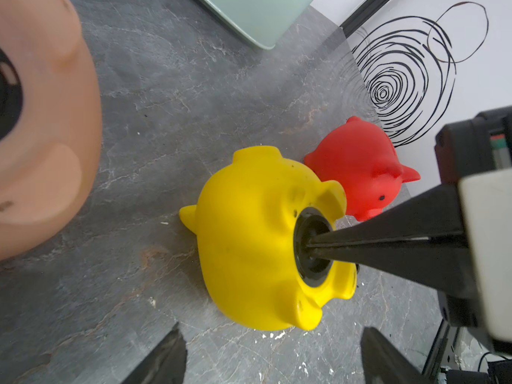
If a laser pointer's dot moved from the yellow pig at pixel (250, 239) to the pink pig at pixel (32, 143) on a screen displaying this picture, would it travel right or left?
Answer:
left
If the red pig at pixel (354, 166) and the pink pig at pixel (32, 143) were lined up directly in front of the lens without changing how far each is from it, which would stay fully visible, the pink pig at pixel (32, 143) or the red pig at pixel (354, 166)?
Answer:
the pink pig
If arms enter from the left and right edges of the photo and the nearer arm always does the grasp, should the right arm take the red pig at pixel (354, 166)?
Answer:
yes
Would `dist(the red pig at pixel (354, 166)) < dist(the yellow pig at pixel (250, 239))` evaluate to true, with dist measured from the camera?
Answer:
no
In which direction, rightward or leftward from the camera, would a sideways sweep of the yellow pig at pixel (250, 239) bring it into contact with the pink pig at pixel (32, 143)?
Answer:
leftward
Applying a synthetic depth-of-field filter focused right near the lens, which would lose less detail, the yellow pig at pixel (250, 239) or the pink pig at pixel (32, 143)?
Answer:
the pink pig
